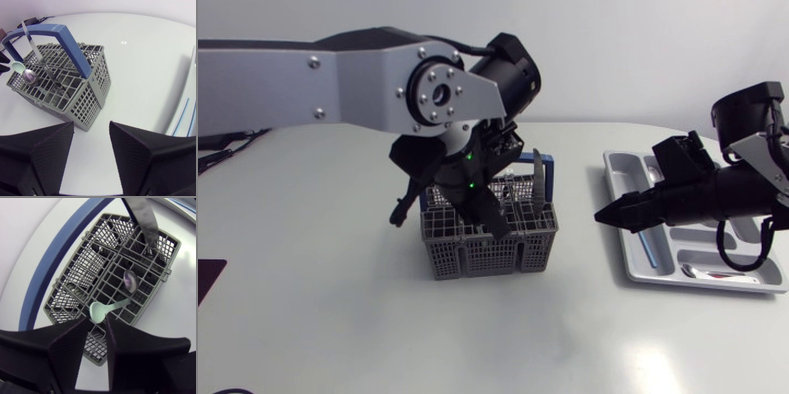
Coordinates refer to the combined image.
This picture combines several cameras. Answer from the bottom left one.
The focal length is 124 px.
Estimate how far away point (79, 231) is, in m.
0.09
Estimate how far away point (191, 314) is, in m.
0.21
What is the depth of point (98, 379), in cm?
26.3
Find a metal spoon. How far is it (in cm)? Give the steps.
Pixel: (130, 279)
Endpoints: (128, 270), (133, 292)
Apparent span = sqrt((133 - 128)**2 + (292 - 270)**2) = 23 px
Physical span ~ 2.6 cm
Distance from the camera = focal length * physical span / apparent span = 124 * 2.6 / 23 = 14.0 cm
